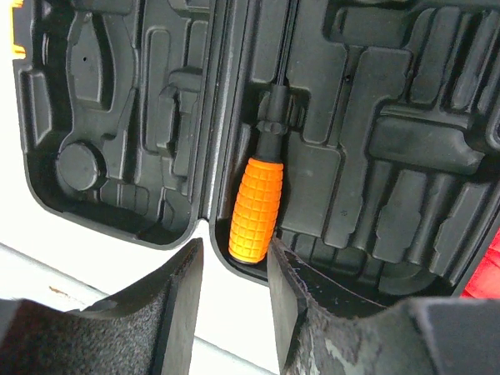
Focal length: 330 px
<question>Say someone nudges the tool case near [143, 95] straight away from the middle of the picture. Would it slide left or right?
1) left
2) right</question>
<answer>1</answer>
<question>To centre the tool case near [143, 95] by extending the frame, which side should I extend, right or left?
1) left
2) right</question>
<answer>1</answer>
